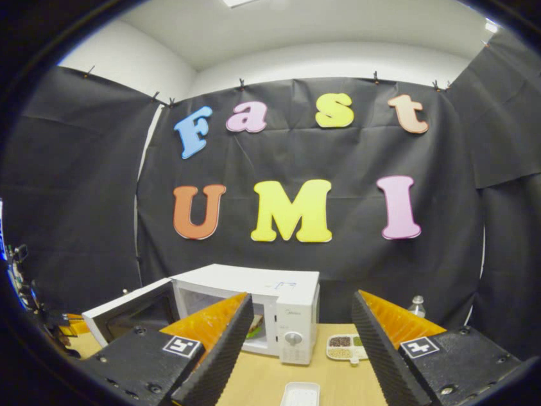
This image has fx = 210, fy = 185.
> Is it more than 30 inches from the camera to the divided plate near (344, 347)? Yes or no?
no
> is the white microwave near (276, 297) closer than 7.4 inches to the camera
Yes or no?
no
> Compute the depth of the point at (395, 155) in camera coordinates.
31.1 inches
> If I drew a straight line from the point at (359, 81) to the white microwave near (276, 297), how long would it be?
48.8 inches
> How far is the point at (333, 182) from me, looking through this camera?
34.0 inches
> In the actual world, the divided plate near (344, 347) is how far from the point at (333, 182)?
28.9 inches
